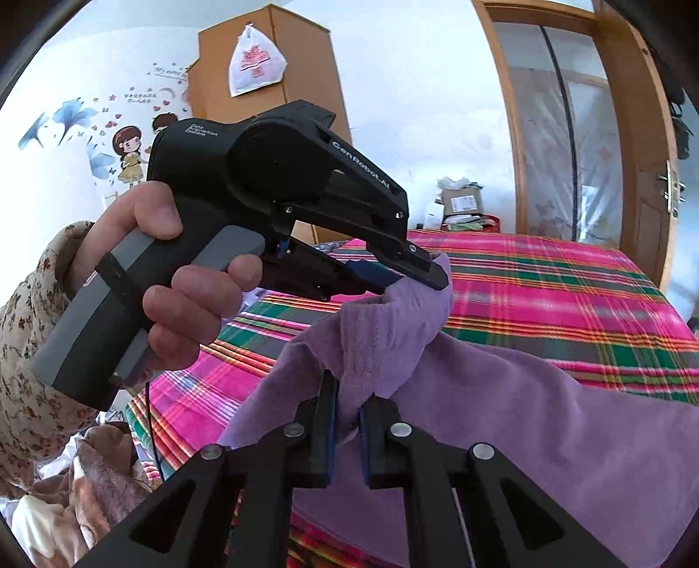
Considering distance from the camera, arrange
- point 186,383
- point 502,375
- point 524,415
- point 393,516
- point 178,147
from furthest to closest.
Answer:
point 186,383 → point 502,375 → point 524,415 → point 393,516 → point 178,147

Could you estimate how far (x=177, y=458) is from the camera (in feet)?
0.624

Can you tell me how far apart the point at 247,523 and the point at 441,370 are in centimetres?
20.3

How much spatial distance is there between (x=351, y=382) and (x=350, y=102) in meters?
1.785

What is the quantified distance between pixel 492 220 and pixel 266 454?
1482 millimetres

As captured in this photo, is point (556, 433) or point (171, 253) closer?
point (171, 253)

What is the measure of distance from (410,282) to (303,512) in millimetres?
169

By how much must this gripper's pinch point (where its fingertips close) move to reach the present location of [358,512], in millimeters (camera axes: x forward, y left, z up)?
(5, -6, -94)

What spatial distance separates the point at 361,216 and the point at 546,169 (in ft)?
5.900

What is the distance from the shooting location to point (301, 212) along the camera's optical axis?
0.123m

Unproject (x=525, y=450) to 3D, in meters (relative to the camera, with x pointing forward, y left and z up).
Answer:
(0.136, -0.124, -0.099)

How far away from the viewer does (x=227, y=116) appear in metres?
0.945

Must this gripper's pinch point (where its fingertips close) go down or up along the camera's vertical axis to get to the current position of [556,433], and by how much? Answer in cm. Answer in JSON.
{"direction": "down", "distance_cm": 5.5}

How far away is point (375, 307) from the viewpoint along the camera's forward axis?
12.1cm

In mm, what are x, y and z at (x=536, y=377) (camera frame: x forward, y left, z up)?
(179, -160, -59)

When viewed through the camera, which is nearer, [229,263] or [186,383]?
[229,263]

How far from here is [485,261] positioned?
458mm

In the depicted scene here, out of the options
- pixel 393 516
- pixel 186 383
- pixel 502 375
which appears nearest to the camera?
pixel 393 516

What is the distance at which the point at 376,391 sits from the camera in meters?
0.108

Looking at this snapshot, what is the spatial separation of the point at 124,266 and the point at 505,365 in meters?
0.264

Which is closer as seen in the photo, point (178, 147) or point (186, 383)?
point (178, 147)

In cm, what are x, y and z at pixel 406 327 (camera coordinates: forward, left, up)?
(13.5, -3.0, -1.1)

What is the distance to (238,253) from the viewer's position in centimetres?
10.9

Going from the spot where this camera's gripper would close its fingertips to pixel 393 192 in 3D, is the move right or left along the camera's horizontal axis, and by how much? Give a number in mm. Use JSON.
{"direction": "right", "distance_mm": 22}

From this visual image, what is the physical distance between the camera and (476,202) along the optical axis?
47.38 inches

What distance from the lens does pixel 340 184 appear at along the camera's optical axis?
124mm

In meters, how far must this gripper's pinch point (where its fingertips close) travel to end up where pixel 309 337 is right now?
0.029
